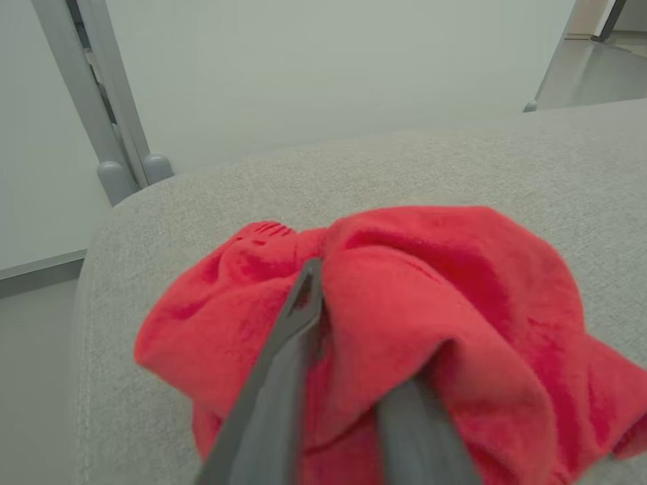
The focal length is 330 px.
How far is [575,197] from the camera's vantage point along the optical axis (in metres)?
0.283

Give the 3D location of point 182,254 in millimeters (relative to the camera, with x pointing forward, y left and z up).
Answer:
(231, 98, -8)

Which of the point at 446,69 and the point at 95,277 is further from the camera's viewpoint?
the point at 446,69

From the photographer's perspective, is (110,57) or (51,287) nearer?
(110,57)

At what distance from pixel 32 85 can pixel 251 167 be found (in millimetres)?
378

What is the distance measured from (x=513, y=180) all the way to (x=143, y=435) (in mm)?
332

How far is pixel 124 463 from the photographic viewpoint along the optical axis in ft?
0.489

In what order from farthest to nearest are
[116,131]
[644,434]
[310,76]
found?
1. [310,76]
2. [116,131]
3. [644,434]

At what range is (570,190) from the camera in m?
0.292

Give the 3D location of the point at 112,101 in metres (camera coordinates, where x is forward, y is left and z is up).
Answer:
(0.492, 0.317, 0.213)

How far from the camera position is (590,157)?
33.9 centimetres

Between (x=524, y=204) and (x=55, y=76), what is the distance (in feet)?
1.958

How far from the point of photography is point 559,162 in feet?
1.086

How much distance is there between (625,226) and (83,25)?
646 millimetres

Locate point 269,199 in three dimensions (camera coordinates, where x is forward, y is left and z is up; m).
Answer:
(0.270, 0.044, 0.035)

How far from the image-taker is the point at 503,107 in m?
0.870

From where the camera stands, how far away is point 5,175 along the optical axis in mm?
487

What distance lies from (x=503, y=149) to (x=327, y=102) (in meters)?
0.390

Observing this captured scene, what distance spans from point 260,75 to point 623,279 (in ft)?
1.821

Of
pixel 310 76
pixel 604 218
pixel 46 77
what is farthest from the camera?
pixel 310 76

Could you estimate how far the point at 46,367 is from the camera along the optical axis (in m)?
0.518

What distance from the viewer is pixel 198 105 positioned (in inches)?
21.46
